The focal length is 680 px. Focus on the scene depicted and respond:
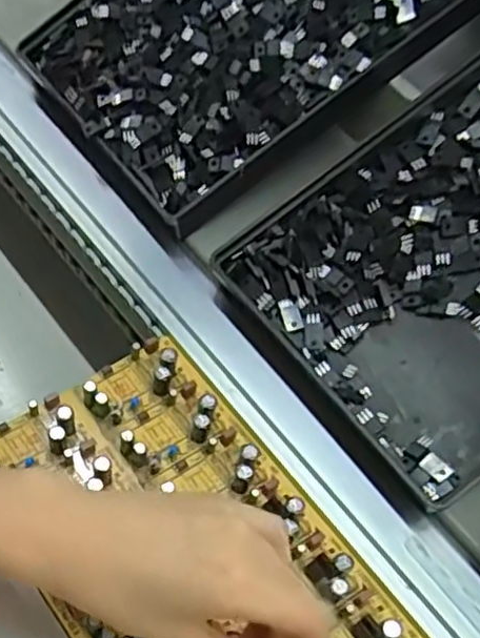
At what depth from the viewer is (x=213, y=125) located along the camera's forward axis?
1.550 ft

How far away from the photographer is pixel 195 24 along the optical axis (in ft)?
1.648

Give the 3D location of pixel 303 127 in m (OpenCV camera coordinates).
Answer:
(0.034, -0.108, 0.468)

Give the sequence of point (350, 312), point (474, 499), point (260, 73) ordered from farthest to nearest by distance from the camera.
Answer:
point (260, 73) → point (350, 312) → point (474, 499)

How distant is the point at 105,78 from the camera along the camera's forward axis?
49.2 cm

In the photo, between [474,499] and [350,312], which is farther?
[350,312]

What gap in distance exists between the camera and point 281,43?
0.487 meters

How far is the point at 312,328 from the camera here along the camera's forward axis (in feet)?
1.355

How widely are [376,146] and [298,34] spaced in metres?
0.089

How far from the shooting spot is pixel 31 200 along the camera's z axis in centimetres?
52.1

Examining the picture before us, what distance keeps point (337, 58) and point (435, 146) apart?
0.268 ft

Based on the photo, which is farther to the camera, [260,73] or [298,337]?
[260,73]

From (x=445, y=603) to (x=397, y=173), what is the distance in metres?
0.251

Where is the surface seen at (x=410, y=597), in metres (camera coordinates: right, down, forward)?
(0.088, 0.145, 0.345)

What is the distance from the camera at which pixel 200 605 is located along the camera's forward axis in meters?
0.234

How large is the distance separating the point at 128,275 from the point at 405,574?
24.9 cm

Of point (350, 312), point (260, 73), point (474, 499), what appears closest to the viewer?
point (474, 499)

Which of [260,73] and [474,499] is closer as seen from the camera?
[474,499]

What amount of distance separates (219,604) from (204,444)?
0.157m

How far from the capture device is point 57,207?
48.5 cm

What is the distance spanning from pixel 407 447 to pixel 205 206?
7.60 inches

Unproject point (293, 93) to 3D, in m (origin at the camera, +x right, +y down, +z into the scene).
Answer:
(0.027, -0.129, 0.475)

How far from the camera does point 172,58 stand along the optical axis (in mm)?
496
